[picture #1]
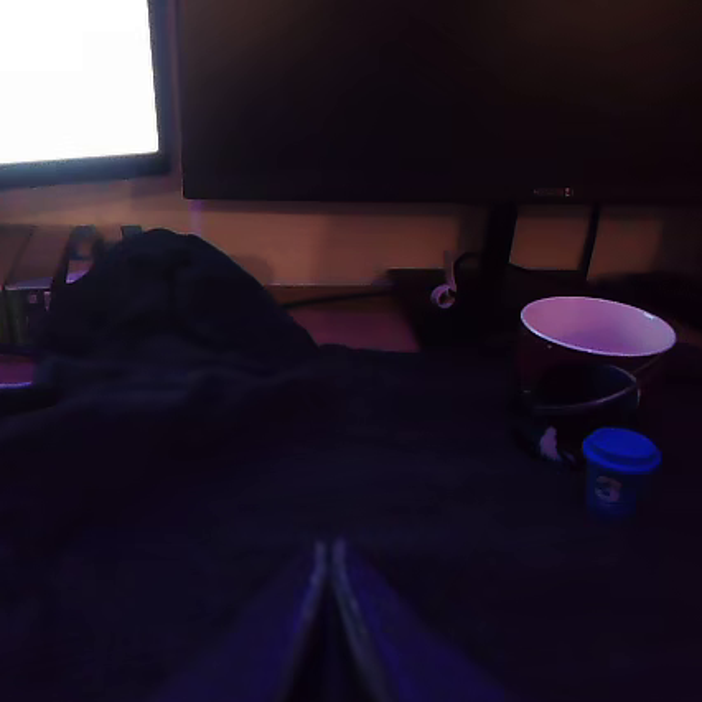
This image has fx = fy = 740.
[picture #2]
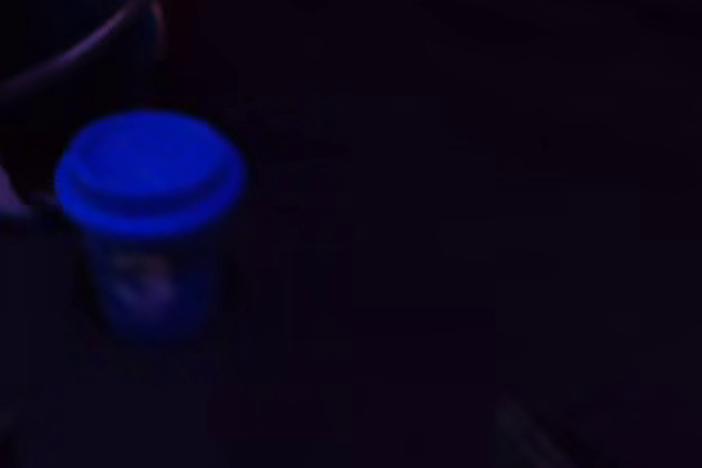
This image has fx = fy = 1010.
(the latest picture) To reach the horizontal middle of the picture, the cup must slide right.
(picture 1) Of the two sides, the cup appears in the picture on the right.
